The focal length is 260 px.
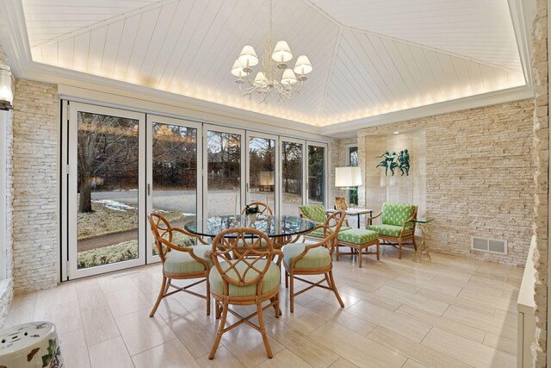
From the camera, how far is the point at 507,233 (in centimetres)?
404

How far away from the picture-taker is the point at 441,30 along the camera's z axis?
10.5 ft

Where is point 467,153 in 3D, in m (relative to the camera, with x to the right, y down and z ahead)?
(3.32, -0.52, 4.42)

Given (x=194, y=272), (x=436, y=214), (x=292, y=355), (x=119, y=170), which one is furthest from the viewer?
(x=436, y=214)

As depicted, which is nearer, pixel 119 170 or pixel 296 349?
pixel 296 349

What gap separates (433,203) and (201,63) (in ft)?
15.5

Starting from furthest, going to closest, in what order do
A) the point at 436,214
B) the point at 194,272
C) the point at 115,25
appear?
the point at 436,214 > the point at 115,25 > the point at 194,272

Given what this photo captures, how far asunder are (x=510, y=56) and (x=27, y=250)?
6.53 m

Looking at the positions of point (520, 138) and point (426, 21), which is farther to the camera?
point (520, 138)

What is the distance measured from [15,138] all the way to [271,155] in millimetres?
4053

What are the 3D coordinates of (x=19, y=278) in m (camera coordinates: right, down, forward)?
(-2.98, 1.10, 2.98)

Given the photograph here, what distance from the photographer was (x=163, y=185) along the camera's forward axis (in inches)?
163

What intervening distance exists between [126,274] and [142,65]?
9.65ft

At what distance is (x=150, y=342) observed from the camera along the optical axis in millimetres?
2100

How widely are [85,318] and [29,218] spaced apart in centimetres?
150

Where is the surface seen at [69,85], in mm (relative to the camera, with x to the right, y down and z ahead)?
(-2605, -1240, 3236)

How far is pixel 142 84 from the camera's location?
12.4 feet

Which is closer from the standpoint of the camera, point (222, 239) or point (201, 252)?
point (222, 239)

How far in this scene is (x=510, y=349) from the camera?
2.00 metres

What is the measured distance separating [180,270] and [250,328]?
850 millimetres

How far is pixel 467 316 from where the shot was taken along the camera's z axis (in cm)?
248

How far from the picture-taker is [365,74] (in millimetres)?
4602

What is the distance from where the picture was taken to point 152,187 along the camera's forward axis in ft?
13.2
